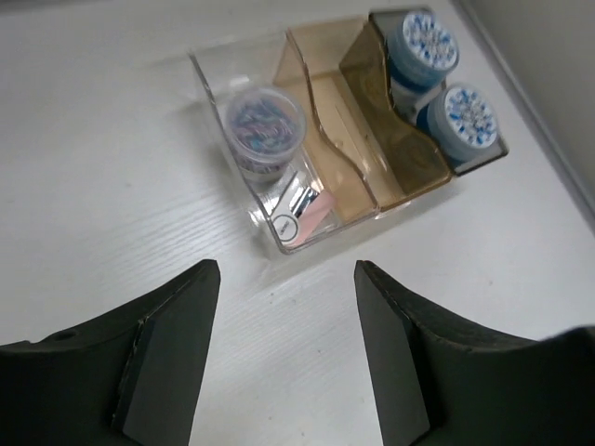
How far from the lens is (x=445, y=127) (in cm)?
29.2

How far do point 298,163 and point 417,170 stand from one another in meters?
0.108

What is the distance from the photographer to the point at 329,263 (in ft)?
1.027

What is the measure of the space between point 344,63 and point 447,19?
194 millimetres

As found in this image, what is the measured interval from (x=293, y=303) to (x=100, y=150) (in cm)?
19.0

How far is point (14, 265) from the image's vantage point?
240mm

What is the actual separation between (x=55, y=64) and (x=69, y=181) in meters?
0.098

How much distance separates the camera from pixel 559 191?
1.420 feet

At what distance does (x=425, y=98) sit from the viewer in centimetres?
35.1

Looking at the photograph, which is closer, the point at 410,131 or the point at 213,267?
the point at 213,267

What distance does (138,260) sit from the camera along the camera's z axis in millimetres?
265

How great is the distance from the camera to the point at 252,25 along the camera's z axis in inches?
13.73

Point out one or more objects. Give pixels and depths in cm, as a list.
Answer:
- three-compartment organiser tray (279, 56): 30.6 cm
- purplish-grey pot (265, 125): 26.8 cm

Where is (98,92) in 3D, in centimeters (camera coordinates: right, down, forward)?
(-16.1, -10.8, 28.7)

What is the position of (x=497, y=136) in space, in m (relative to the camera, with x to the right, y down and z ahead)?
(0.172, -0.080, 0.314)

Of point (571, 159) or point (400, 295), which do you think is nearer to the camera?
point (400, 295)

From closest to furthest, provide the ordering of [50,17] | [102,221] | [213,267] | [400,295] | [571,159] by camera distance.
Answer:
1. [400,295]
2. [213,267]
3. [102,221]
4. [50,17]
5. [571,159]

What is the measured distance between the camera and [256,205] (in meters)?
0.305
